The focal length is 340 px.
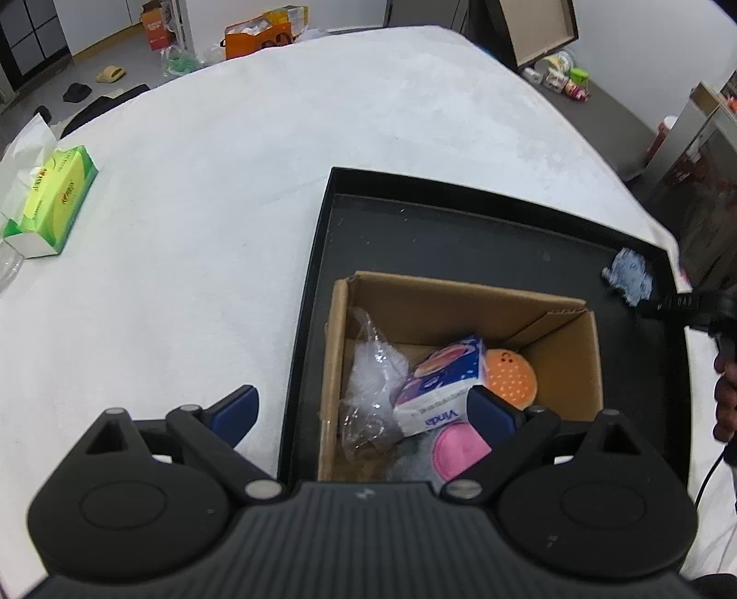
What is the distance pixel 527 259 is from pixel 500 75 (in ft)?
1.295

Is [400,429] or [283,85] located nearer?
[400,429]

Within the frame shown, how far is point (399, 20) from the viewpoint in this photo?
1.220 m

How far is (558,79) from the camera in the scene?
53.0cm

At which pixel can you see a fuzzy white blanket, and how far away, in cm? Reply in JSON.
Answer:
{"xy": [231, 207], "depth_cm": 31.3}

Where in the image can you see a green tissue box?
(55,197)

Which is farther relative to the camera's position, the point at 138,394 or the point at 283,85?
the point at 283,85

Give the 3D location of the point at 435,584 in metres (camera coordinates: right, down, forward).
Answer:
(0.010, 0.040, 0.036)

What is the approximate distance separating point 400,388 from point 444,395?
1.16 inches

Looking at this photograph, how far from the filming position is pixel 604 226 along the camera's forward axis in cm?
29.9

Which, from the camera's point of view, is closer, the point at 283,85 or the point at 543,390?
the point at 543,390

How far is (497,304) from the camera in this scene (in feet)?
0.610

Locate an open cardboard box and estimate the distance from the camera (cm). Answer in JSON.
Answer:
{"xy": [465, 294], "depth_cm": 17.9}

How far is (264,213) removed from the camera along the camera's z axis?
311mm

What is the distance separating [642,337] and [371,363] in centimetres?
32.9

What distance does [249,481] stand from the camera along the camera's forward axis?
0.202ft

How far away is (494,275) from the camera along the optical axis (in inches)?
11.77

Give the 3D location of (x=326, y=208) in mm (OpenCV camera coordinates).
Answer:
(-32, -83, 283)

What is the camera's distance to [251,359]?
0.254m

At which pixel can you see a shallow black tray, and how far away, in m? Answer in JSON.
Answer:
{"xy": [318, 257], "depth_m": 0.274}

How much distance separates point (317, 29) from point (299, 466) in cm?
153.0

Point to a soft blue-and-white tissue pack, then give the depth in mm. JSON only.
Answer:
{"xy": [440, 392], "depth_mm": 170}

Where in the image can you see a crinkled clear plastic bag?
[371, 383]
